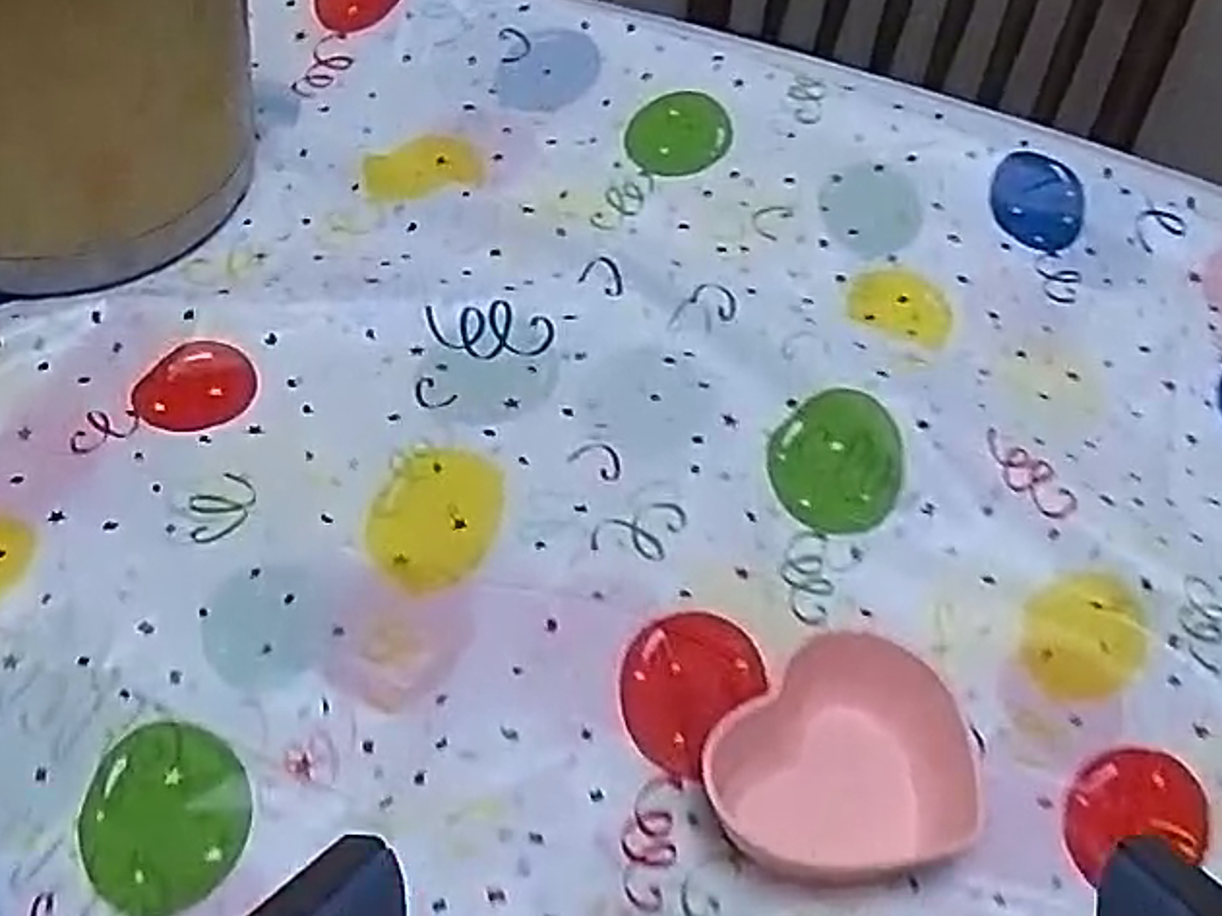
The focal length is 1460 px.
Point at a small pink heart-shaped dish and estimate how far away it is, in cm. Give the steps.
Location: (849, 775)
Opposite edges: (719, 818), (959, 711)
Apparent size = √((959 - 719)² + (818 - 711)²) = 263 px
Actual size ≈ 6.8 cm
Depth = focal length · actual size / apparent size = 1460 · 6.8 / 263 = 37.7 cm
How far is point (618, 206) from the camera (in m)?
0.51
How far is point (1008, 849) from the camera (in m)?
0.36
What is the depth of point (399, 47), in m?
0.55
